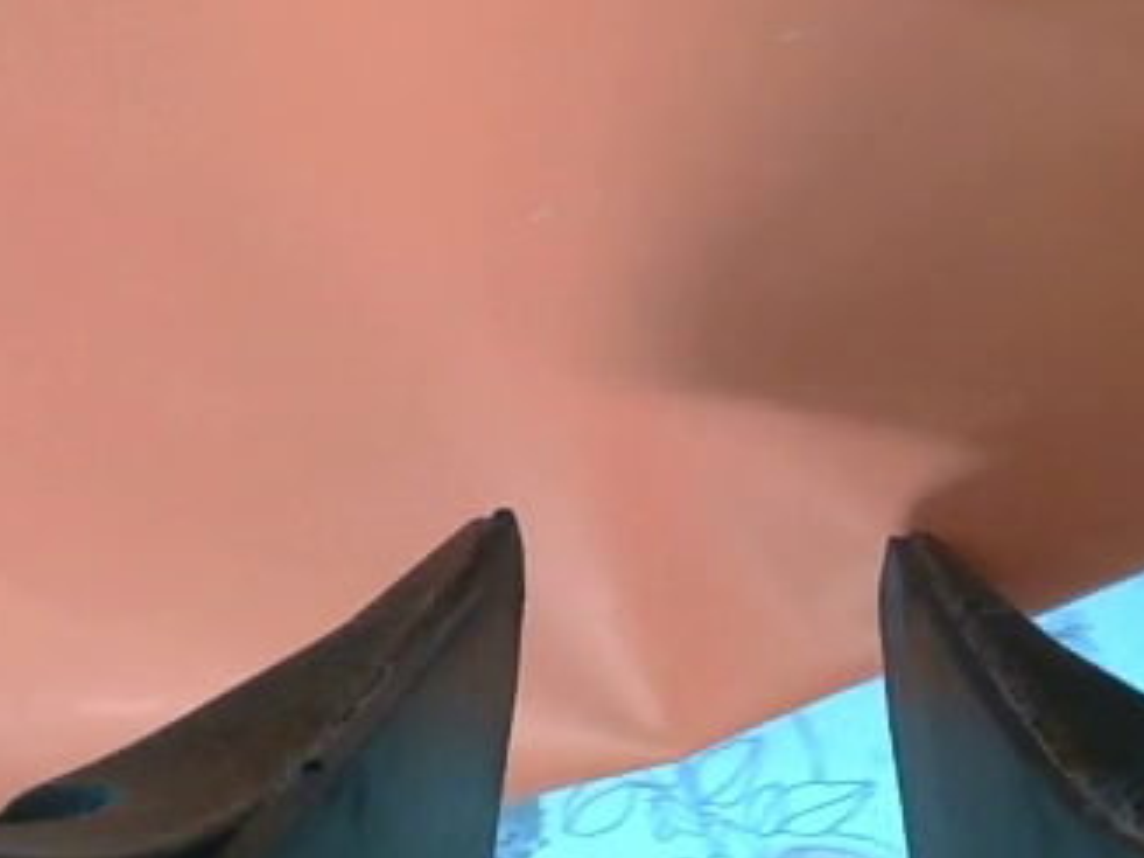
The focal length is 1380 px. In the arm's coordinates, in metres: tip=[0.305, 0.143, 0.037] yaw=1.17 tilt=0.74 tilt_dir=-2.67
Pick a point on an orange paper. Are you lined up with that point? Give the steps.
Orange paper: pixel (351, 166)
Spot straight below the gripper: (793, 487)
Offset right in the image ≈ -0.064 m
Offset up in the image ≈ 0.030 m
Image right, in the arm's axes = (cos(yaw), sin(yaw)) = (cos(1.17), sin(1.17)) = (0.390, 0.921)
Image up, in the arm's axes = (-sin(yaw), cos(yaw)) = (-0.921, 0.390)
Move = offset right × image right + offset up × image up = -0.064 × (0.390, 0.921) + 0.030 × (-0.921, 0.390) = (-0.053, -0.047) m
Goal = tip + move = (0.305, 0.143) + (-0.053, -0.047) = (0.252, 0.096) m
Length of the move = √((-0.053)² + (-0.047)²) = 0.071 m
Lined up (within 0.02 m)? 0.071 ≥ 0.02, so no
